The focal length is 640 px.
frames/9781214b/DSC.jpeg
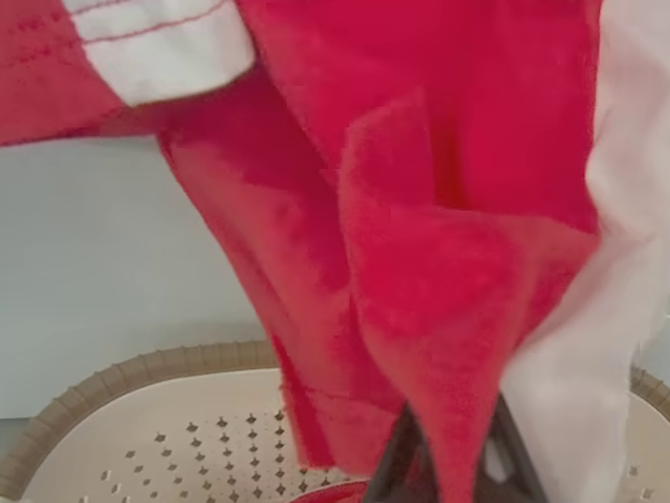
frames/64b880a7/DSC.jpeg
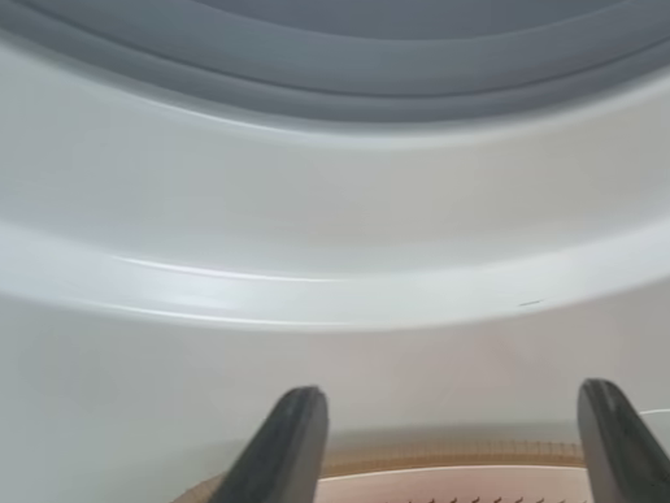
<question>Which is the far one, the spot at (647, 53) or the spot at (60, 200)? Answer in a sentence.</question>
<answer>In this photo, of the spot at (647, 53) and the spot at (60, 200), the more distant one is the spot at (60, 200).</answer>
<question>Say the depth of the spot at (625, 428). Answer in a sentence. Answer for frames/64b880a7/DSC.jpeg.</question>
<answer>Seen from the camera, the spot at (625, 428) lies at a depth of 3.1 inches.</answer>
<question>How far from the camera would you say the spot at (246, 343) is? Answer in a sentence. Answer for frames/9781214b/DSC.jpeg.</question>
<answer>From the lens, the spot at (246, 343) is about 11.5 inches away.</answer>
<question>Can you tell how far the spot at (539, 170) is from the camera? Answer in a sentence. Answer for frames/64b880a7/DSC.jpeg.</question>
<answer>From the lens, the spot at (539, 170) is about 7.8 inches away.</answer>
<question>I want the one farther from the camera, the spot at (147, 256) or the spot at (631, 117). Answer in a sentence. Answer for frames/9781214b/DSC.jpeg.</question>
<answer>Comparing the spot at (631, 117) and the spot at (147, 256), the more distant object is the spot at (147, 256).</answer>
